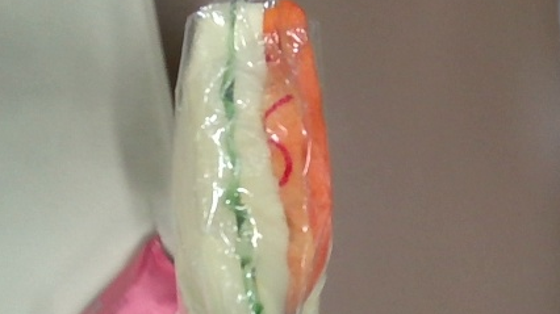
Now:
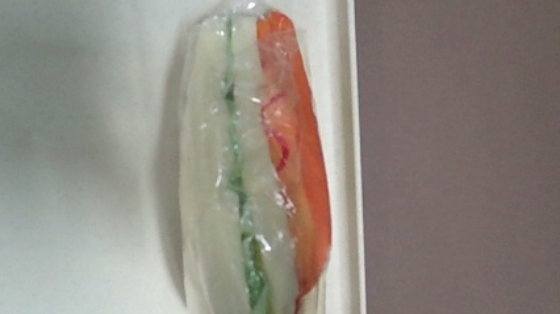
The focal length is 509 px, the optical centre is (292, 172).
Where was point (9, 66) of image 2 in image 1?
out of view
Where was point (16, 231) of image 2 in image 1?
out of view
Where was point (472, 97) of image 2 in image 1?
hidden
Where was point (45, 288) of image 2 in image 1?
out of view
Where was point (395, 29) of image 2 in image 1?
out of view
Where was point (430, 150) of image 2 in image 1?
hidden
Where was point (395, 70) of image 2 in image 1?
hidden
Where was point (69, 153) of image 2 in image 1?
out of view
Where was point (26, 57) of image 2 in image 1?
out of view
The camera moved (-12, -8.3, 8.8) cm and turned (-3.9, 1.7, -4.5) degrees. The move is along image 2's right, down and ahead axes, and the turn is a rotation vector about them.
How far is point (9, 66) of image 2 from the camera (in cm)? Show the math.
In image 1: out of view, so can't triangulate
Depth by eye ≈ 20.9 cm
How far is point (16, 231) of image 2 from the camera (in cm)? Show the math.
In image 1: out of view, so can't triangulate
Depth by eye ≈ 22.4 cm
